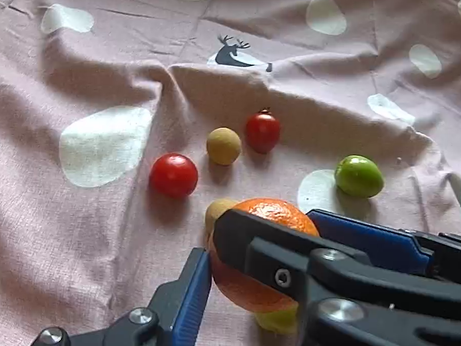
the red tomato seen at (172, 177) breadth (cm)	3.0
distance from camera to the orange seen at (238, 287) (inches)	4.1
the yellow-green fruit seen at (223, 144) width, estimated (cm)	2.5
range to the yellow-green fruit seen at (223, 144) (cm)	22.0
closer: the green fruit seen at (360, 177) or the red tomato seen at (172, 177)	red tomato
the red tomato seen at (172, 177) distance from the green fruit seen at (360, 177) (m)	0.143
